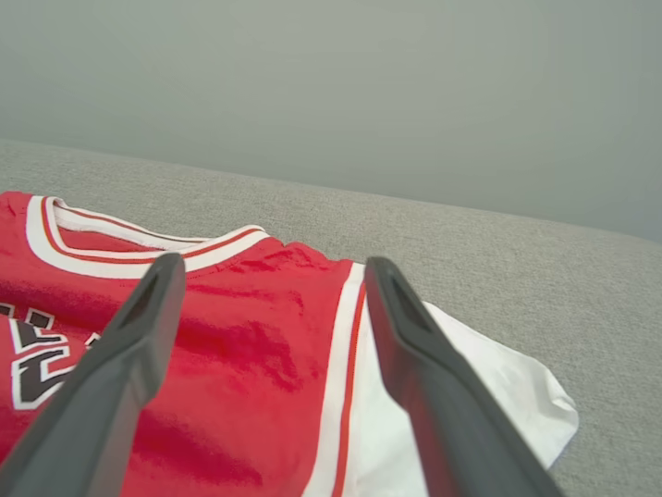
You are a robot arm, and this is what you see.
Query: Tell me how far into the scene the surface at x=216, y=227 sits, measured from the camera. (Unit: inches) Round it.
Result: 12 in.
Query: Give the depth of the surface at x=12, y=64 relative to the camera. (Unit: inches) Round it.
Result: 22 in.
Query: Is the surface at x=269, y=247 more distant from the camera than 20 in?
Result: No.
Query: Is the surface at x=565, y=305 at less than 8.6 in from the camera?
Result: No.
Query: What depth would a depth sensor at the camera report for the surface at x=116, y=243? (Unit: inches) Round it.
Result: 10 in.
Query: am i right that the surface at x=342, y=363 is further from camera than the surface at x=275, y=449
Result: Yes.
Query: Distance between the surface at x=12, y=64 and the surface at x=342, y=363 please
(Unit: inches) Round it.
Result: 26 in.
